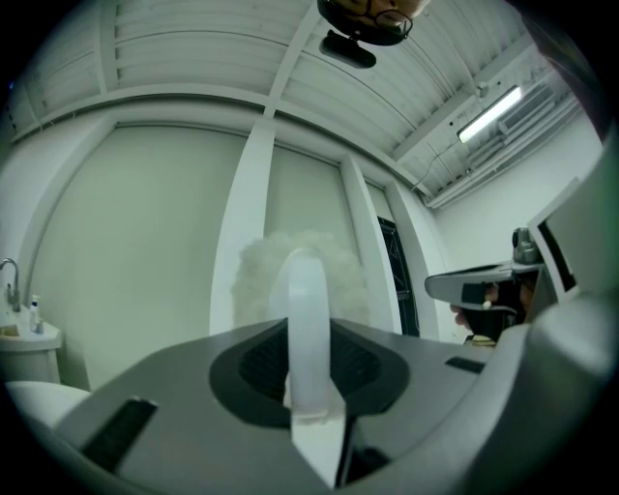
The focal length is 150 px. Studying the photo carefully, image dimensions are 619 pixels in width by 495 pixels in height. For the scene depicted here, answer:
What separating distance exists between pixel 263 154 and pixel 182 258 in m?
0.835

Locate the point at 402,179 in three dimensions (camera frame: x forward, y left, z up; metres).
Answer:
(2.005, -1.488, 1.060)

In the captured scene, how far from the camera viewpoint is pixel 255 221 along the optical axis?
0.695m

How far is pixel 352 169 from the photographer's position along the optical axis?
1.355 metres

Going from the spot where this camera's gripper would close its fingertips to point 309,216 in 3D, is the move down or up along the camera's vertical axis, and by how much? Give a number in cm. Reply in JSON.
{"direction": "up", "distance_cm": 26.9}

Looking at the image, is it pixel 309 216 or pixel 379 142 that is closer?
pixel 309 216

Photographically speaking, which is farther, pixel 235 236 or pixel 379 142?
pixel 379 142

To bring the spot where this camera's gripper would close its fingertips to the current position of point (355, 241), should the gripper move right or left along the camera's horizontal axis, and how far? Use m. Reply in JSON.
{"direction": "right", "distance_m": 0.369}

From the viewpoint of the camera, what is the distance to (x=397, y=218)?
1.691m

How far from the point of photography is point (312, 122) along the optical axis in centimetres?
117.2

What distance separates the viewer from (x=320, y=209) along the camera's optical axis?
1.148 meters

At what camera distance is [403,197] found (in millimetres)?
1701

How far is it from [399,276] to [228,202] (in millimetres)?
1759

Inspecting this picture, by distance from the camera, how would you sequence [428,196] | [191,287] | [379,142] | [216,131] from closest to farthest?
[191,287]
[216,131]
[379,142]
[428,196]

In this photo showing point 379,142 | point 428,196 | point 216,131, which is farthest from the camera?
point 428,196

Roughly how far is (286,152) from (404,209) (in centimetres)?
151.2

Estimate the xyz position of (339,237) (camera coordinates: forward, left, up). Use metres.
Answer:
(1.120, -0.232, 0.061)

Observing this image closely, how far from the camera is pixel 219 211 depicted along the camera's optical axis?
2.601ft

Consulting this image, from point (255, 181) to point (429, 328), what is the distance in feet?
6.466

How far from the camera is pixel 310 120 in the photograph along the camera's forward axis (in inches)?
45.45

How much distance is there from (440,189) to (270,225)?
3.329 metres

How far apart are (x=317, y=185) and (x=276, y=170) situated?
1.260 feet

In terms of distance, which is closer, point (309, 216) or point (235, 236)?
point (235, 236)

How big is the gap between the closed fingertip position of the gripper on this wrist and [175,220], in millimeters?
960

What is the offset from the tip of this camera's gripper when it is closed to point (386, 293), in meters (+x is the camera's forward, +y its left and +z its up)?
(0.772, -0.498, -0.268)

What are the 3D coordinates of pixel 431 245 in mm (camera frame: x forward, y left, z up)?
(1598, -1598, 1)

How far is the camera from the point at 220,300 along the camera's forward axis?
49.7 cm
